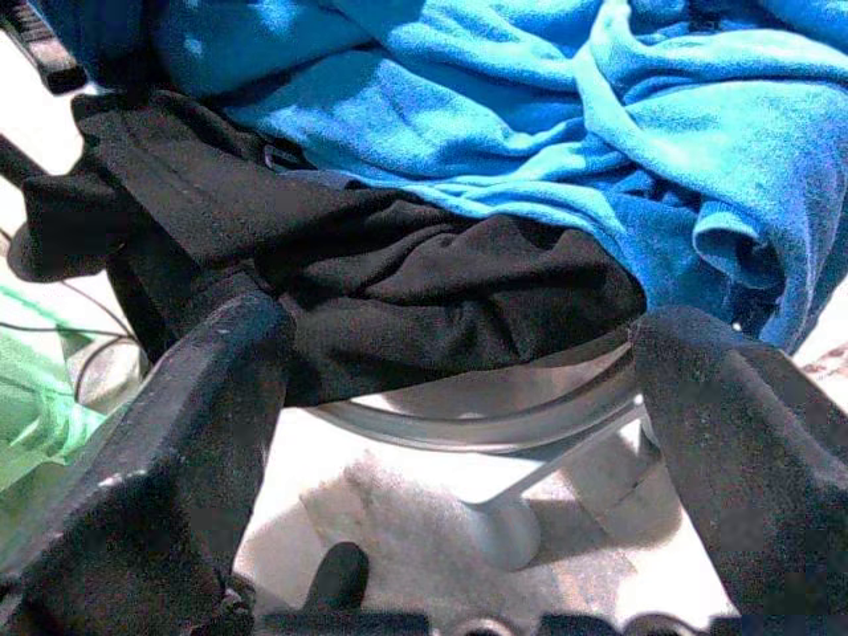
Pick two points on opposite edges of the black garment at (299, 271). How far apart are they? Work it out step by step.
Physical span ~ 18.0 cm
Opposite edges: (30, 181), (544, 354)
Apparent span = sqrt((544 - 30)**2 + (354 - 181)**2) = 542 px
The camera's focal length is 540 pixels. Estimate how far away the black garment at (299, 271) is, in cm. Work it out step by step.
Depth = focal length * physical span / apparent span = 540 * 18.0 / 542 = 17.9 cm
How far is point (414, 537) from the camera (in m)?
0.703
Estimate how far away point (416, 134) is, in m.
0.178
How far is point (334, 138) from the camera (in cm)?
18.5
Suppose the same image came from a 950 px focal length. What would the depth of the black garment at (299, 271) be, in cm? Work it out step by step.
Depth = focal length * physical span / apparent span = 950 * 18.0 / 542 = 31.5 cm
